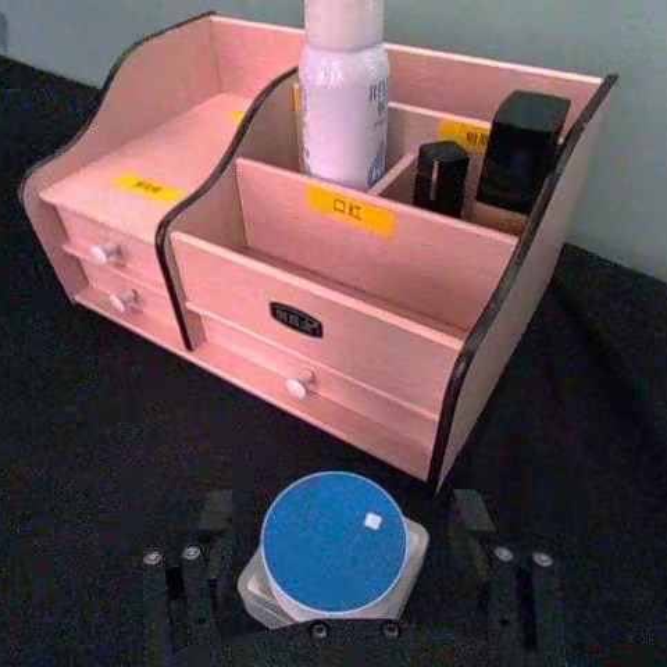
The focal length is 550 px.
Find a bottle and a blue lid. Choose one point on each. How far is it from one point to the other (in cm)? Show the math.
Bottle: at (343, 63), depth ≈ 24.6 cm
Blue lid: at (335, 531), depth ≈ 18.9 cm
Difference across the image ≈ 19.1 cm
Depth difference = 24.6 - 18.9 = 5.7 cm
Total distance = sqrt(difference across the image^2 + depth difference^2) = sqrt(19.1^2 + 5.7^2) = 19.9 cm
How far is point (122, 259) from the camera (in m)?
0.33
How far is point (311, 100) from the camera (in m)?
0.26
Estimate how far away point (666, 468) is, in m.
0.27
